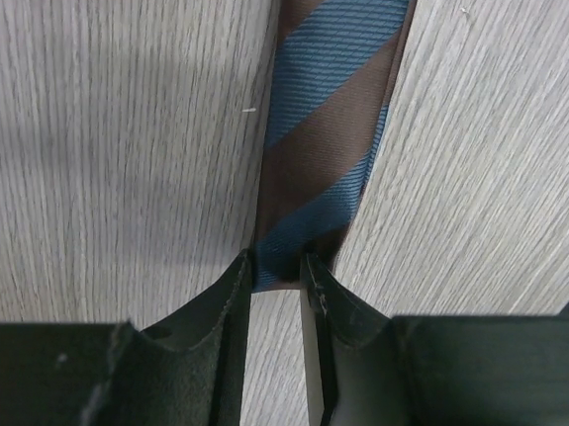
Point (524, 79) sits 12.5 centimetres from the camera.
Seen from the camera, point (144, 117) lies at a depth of 11.8 centimetres.
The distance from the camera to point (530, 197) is 15.2 centimetres.
